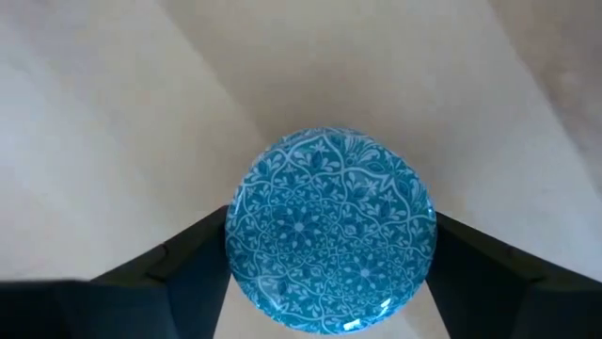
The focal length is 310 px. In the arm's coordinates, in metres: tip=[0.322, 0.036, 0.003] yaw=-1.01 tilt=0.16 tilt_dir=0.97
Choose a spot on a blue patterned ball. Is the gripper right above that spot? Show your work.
Blue patterned ball: at (328, 231)
Where the gripper would land: (329, 219)
Gap right in the picture ≈ -0.001 m
Gap up in the picture ≈ 0.006 m (measured parallel to the ground, though from here the point appears below the landing spot)
Picture right, in the arm's axes = (cos(yaw), sin(yaw)) = (cos(-1.01), sin(-1.01)) = (0.532, -0.847)
Picture up, in the arm's axes = (-sin(yaw), cos(yaw)) = (0.847, 0.532)
Move = gap right × picture right + gap up × picture up = -0.001 × (0.532, -0.847) + 0.006 × (0.847, 0.532) = (0.005, 0.004) m
New position = tip + move = (0.322, 0.036) + (0.005, 0.004) = (0.327, 0.040) m
Length of the move = √(0.005² + 0.004²) = 0.006 m
Lined up (within 0.02 m)? 0.006 < 0.02, so yes
